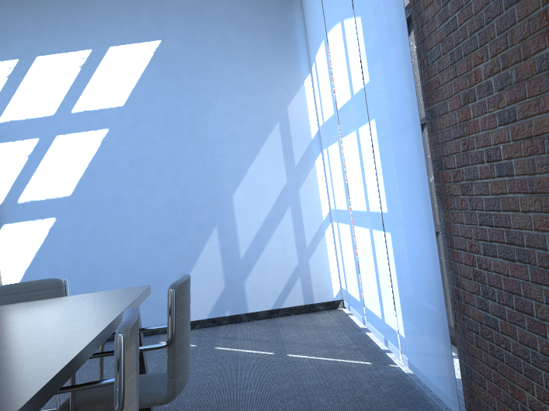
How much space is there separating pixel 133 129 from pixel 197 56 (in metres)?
1.03

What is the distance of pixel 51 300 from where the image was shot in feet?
14.3

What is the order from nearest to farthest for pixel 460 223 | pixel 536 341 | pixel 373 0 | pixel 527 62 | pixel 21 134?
pixel 527 62 < pixel 536 341 < pixel 460 223 < pixel 373 0 < pixel 21 134

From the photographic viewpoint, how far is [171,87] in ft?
23.7

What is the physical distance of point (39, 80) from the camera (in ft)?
23.5

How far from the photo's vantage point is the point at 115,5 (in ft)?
23.6

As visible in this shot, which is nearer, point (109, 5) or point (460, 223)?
point (460, 223)

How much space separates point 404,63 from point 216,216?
398cm

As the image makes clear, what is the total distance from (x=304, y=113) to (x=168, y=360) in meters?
4.44

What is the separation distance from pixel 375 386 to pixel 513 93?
242 cm

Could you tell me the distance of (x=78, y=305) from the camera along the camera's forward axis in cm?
391

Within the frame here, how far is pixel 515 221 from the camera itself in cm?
264

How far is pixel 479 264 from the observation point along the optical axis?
3121 millimetres

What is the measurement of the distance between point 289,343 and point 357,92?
7.48 feet

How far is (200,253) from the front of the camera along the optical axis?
7.26 meters

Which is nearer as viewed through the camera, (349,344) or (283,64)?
(349,344)

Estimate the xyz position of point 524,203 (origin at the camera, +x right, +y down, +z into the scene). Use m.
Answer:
(0.91, -0.01, 2.54)

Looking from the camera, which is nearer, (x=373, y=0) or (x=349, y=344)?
(x=373, y=0)

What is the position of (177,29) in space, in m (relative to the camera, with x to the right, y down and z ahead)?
(-1.03, -1.86, 7.23)

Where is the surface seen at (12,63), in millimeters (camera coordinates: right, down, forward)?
(-2756, -1488, 7145)

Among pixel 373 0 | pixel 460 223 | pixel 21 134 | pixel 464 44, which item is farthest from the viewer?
pixel 21 134

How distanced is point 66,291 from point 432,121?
2.77 meters

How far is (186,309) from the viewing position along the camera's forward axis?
3498mm
